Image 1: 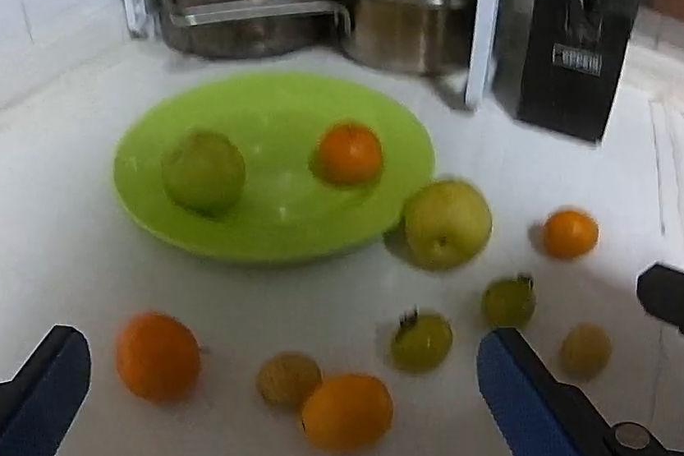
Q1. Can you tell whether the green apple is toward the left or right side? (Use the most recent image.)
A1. left

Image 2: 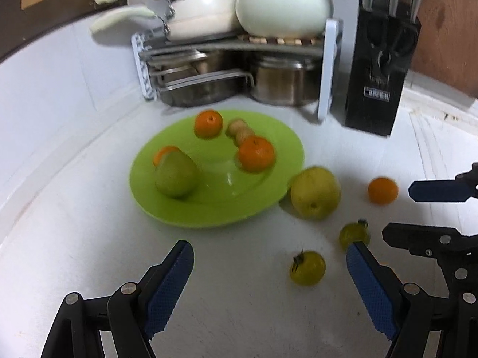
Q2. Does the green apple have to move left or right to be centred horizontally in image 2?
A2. left

